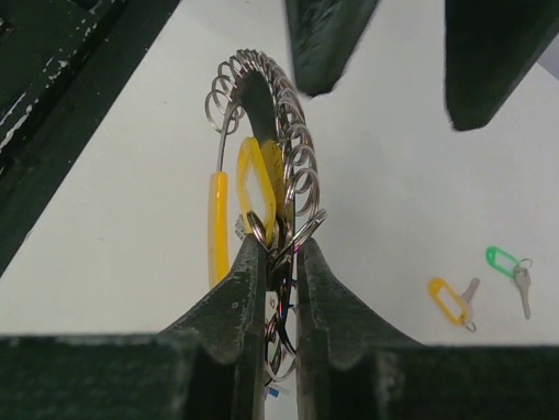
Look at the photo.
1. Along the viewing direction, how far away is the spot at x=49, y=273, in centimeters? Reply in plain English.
From the lens, the spot at x=49, y=273 is about 29 centimeters away.
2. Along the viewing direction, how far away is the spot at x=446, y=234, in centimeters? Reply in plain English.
From the lens, the spot at x=446, y=234 is about 46 centimeters away.
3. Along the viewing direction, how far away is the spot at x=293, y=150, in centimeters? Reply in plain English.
From the lens, the spot at x=293, y=150 is about 15 centimeters away.
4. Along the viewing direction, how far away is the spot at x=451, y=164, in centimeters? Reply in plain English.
From the lens, the spot at x=451, y=164 is about 50 centimeters away.
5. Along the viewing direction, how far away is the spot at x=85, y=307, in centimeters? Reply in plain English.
From the lens, the spot at x=85, y=307 is about 30 centimeters away.
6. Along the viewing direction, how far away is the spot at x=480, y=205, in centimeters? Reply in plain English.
From the lens, the spot at x=480, y=205 is about 50 centimeters away.
